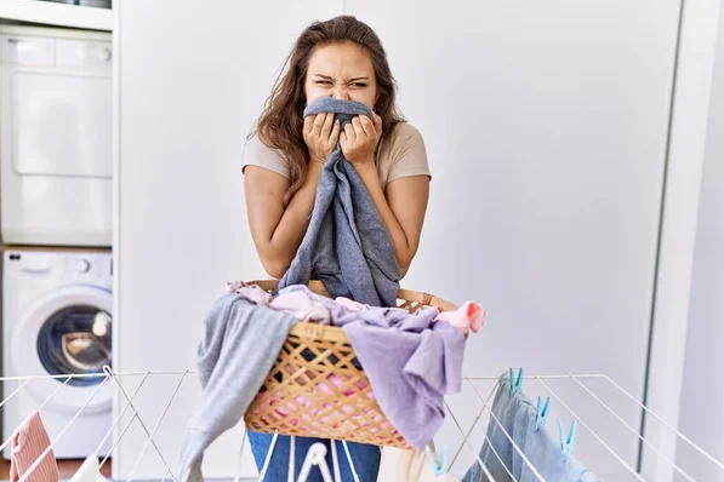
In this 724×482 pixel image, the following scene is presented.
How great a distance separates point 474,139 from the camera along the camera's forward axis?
165 cm

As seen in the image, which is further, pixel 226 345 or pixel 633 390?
pixel 633 390

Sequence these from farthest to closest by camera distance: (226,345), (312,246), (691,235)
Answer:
(691,235) > (312,246) > (226,345)

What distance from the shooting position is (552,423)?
1.72m

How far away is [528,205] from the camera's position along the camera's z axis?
167 centimetres

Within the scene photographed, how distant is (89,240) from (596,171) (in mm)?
1757

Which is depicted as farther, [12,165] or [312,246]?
[12,165]

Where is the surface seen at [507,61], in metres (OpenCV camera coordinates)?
(0.45, -0.56, 1.62)

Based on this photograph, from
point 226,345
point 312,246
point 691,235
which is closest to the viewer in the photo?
point 226,345

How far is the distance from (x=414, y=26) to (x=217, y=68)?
624 millimetres

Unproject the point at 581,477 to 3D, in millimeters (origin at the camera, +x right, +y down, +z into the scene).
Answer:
(295, 319, 705)

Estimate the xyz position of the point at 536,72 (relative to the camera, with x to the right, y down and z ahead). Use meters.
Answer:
(0.54, -0.53, 1.63)

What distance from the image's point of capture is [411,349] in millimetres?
647

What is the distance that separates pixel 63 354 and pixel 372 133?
5.36 ft

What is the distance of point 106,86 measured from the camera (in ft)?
6.02

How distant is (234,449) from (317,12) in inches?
56.6

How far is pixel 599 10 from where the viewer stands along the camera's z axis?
1.63 m

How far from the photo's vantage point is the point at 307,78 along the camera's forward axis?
97 cm

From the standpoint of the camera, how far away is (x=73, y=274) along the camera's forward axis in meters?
1.86

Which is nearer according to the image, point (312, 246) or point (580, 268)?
point (312, 246)

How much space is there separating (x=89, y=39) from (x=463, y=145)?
1336 millimetres

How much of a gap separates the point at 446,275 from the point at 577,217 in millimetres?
460

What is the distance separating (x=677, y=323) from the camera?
1.64m
